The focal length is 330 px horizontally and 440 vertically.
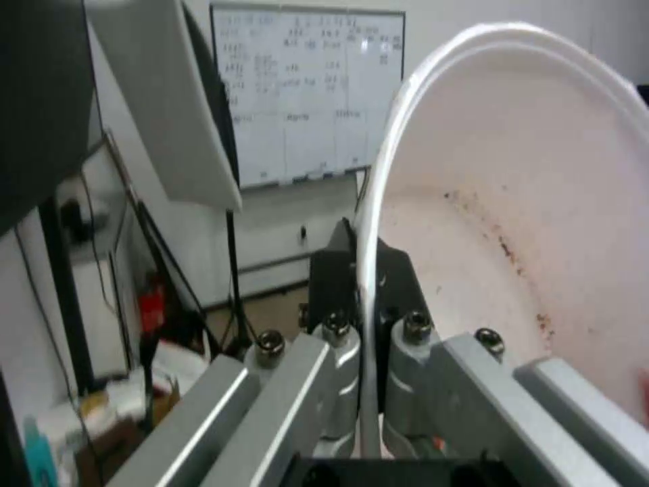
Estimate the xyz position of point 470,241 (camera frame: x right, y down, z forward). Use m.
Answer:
(0.102, -0.002, 0.228)

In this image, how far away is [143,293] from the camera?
2330mm

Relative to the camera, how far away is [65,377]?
3.422 feet

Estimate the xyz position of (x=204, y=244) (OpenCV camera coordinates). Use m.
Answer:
(-0.983, -0.003, 2.700)

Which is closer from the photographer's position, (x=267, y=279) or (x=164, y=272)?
(x=164, y=272)

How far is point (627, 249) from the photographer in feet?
0.65

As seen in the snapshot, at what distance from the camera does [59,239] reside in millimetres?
936

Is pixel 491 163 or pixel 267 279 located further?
pixel 267 279

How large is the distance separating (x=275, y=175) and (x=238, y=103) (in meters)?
0.49

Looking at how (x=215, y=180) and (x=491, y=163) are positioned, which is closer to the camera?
(x=491, y=163)

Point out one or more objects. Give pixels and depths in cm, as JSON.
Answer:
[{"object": "stained inner wall", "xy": [528, 223], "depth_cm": 22.5}]

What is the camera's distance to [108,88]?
217.3cm

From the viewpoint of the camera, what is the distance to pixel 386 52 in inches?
110.81

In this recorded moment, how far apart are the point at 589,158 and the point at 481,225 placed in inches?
2.67

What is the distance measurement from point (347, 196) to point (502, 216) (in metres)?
2.92

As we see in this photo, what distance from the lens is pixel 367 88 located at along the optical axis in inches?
111.38

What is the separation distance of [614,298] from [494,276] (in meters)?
0.07

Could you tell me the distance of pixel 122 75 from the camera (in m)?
1.34
